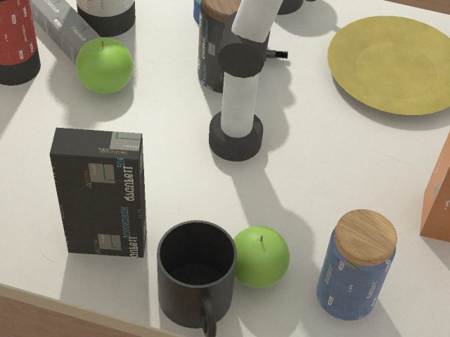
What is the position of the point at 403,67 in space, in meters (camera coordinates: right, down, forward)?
(0.268, -0.153, 1.182)

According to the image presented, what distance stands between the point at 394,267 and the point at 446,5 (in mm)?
1780

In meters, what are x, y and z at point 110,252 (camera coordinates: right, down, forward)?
(-0.137, 0.101, 0.946)

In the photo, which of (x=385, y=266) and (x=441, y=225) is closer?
(x=385, y=266)

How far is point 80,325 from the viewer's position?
176.6 cm

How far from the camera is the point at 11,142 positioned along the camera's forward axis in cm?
105.5

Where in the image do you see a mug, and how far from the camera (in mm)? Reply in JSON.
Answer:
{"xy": [197, 265], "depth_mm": 945}

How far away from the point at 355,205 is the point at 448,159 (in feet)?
0.52

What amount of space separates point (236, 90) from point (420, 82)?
338mm

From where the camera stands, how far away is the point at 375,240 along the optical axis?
82.4 cm

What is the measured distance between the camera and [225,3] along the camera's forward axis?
3.384ft

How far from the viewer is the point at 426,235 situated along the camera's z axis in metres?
0.99

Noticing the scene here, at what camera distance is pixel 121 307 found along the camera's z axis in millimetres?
909

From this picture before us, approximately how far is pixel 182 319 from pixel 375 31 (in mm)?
579

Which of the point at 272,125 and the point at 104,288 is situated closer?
the point at 104,288

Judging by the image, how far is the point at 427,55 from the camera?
120.0 cm

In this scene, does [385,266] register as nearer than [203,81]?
Yes

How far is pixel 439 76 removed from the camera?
1171 millimetres

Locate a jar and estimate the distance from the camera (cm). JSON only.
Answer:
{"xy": [356, 264], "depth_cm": 82.3}
